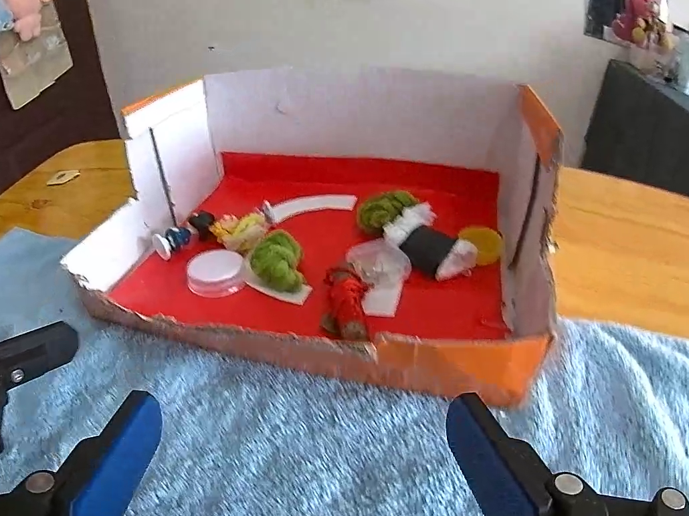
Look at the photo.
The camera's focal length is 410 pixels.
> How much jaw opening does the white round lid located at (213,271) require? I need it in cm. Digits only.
3.9
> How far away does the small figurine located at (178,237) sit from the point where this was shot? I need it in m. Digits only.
0.295
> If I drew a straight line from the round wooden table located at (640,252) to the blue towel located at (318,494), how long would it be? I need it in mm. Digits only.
325
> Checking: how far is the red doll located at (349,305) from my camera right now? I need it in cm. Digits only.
22.2
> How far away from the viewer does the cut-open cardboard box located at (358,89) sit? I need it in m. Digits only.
0.307
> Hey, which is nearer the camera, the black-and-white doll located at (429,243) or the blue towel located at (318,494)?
blue towel
